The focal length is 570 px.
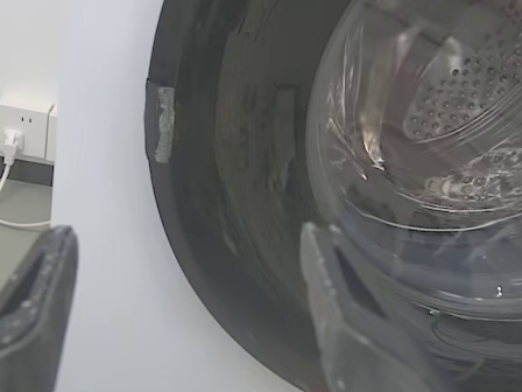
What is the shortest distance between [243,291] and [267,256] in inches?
1.23

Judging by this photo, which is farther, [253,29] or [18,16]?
[18,16]

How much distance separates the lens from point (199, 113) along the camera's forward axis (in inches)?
12.99

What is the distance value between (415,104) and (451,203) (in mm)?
89

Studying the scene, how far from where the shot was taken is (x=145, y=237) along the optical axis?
405 mm

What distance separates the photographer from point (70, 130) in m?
0.361

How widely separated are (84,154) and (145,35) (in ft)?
0.301

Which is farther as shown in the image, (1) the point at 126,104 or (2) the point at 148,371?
(2) the point at 148,371

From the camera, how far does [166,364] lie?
47.7 cm

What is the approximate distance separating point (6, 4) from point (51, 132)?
0.735ft

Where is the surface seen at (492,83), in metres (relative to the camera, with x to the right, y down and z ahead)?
(0.159, -0.078, 0.413)

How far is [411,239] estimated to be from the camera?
44.5 centimetres

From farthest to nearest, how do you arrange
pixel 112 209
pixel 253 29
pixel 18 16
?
pixel 18 16 → pixel 112 209 → pixel 253 29

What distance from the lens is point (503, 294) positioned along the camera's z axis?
0.443 meters

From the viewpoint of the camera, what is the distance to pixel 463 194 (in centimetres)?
45.3

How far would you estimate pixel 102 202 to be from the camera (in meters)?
0.389

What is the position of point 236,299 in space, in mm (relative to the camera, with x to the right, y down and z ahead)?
(-18, 71, 397)
